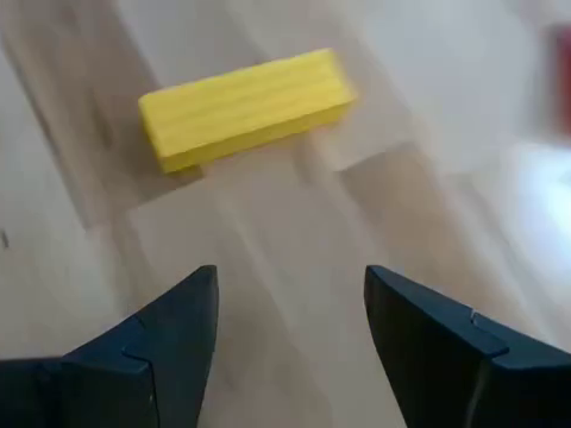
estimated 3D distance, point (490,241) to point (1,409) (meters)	0.158
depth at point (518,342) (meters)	0.066
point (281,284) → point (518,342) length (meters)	0.075
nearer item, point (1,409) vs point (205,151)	point (1,409)
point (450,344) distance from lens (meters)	0.069
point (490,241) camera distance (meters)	0.153
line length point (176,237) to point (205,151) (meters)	0.030
